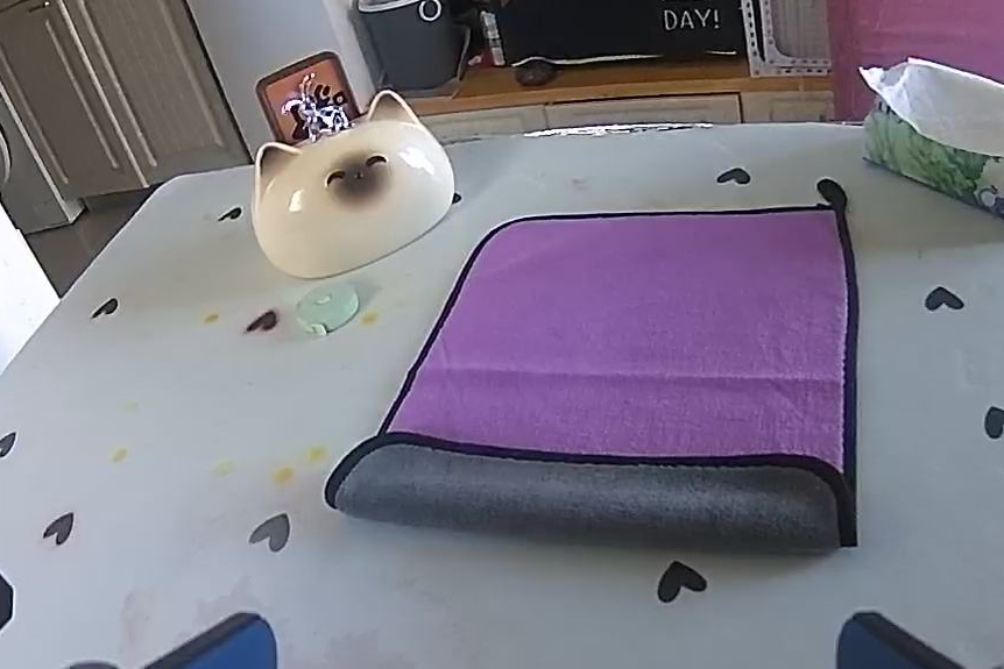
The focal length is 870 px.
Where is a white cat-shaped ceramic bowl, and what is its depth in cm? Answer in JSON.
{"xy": [341, 199], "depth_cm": 66.8}
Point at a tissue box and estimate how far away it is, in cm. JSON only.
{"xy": [995, 147], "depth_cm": 55.3}
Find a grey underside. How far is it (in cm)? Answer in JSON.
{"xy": [775, 510], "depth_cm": 43.7}
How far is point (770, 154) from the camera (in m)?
0.72
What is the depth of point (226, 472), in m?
0.57
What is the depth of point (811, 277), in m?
0.58
